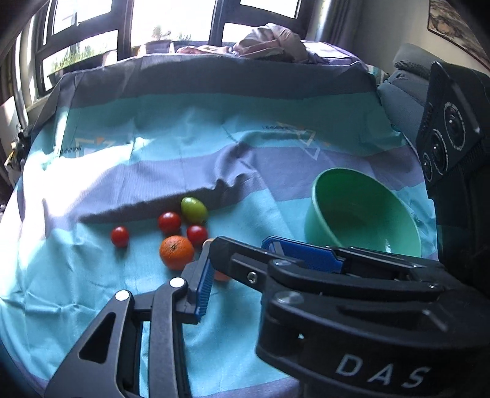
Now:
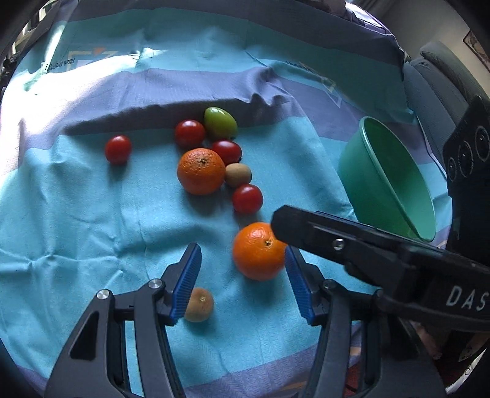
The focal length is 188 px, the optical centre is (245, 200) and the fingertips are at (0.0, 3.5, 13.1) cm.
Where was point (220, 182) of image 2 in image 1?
[188, 260]
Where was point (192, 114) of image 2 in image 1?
[171, 205]
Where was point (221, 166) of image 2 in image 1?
[188, 249]
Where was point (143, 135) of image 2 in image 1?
[136, 225]
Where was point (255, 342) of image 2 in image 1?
[220, 374]
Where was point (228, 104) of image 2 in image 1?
[197, 193]
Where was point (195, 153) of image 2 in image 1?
[168, 241]
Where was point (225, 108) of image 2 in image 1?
[196, 196]
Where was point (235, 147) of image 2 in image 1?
[201, 231]
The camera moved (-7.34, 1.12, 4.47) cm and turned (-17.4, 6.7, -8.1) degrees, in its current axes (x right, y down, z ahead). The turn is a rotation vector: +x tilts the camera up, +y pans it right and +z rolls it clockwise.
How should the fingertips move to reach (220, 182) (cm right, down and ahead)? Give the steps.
Same point in image 1: (188, 260)
Lens distortion: too large to triangulate
Depth ≈ 16.0 cm
Right of the camera = (x − centre x) × depth ÷ focal length = (220 − 245) × 16.0 ÷ 188 = -2.1 cm
Down from the camera = (y − centre y) × depth ÷ focal length = (182 − 200) × 16.0 ÷ 188 = -1.5 cm
Offset = (right, down, depth) − fingertips = (-2.1, -1.5, 16.0) − (0.0, 3.5, 13.1) = (-2.1, -5.0, 2.9) cm
Between the fingers? no
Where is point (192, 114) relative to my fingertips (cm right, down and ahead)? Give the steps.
Same point in image 1: (171, 205)
Lens distortion: noticeable, but triangulation still works here
Without the rotation = (171, 205) rotated by (17.4, -6.7, 8.1) degrees = (144, 132)
Disparity in x = 144 − 192 = -48 px
Pixels from centre = 144 − 245 = -101 px
Depth = (focal length × move right − pixels from centre × move ahead) ÷ disparity = (188 × (-7.34) − (-101) × 4.47) ÷ (-48) = (-1379.92 − (-451.47)) ÷ (-48) = -928.45 ÷ (-48) = 19.3 cm
Right of the camera ≈ -6.1 cm
Down from the camera ≈ -9.8 cm
Offset = (right, down, depth) − fingertips = (-6.1, -9.8, 19.3) − (0.0, 3.5, 13.1) = (-6.1, -13.3, 6.2) cm
Between the fingers? no
